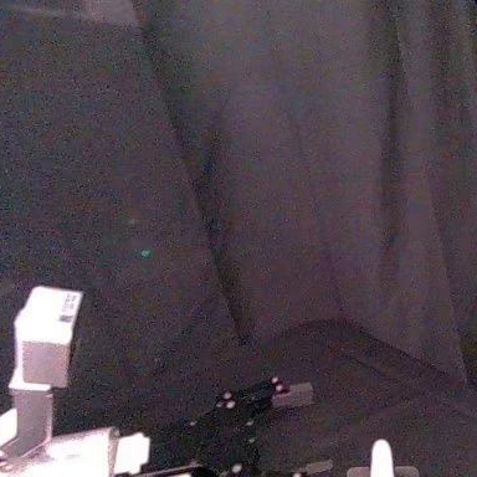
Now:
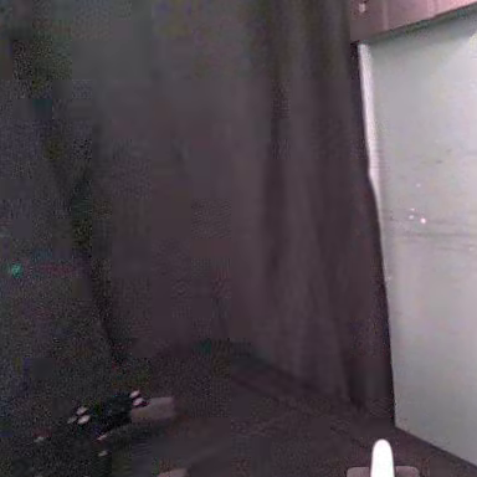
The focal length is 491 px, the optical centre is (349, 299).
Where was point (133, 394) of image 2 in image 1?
[273, 380]
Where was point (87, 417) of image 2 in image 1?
[233, 403]
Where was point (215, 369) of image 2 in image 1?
[336, 350]
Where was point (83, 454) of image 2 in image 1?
[233, 439]
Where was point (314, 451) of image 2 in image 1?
[450, 441]
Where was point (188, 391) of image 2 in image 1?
[311, 372]
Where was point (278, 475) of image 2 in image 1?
[414, 464]
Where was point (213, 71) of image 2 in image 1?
[329, 44]
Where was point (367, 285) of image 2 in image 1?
out of view
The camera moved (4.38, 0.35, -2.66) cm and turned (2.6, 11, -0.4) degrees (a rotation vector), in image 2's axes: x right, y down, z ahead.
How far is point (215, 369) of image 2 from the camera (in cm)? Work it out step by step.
In image 1: (336, 350)
Lens distortion: small
With the camera's turn undone = (336, 350) rotated by (-2.6, -11, 0.4) degrees = (239, 374)
Disparity in x = 239 − 215 = 24 px
Pixels from centre = 239 − 349 = -110 px
Depth = (focal length × move right − pixels from centre × move ahead) / disparity = (491 × 4.38 − (-110) × (-2.66)) / 24 = (2150.58 − 292.6) / 24 = 1857.98 / 24 = 77.4 cm
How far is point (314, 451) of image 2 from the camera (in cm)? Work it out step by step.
In image 1: (450, 441)
Lens distortion: small
With the camera's turn undone = (450, 441) rotated by (-2.6, -11, 0.4) degrees = (354, 463)
Disparity in x = 354 − 314 = 40 px
Pixels from centre = 354 − 349 = 5 px
Depth = (focal length × move right − pixels from centre × move ahead) / disparity = (491 × 4.38 − 5 × (-2.66)) / 40 = (2150.58 − (-13.3)) / 40 = 2163.88 / 40 = 54.1 cm
